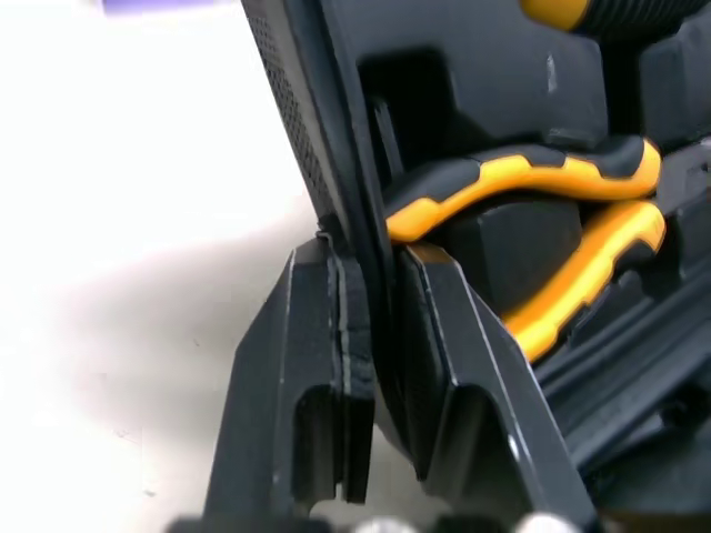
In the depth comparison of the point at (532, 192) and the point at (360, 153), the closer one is the point at (360, 153).
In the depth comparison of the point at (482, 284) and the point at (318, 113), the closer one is the point at (318, 113).
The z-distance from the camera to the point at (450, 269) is 7.0cm.
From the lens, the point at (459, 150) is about 8.8cm away.
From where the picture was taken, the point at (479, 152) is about 8.9cm away.
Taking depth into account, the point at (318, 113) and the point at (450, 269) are 3.3cm apart.
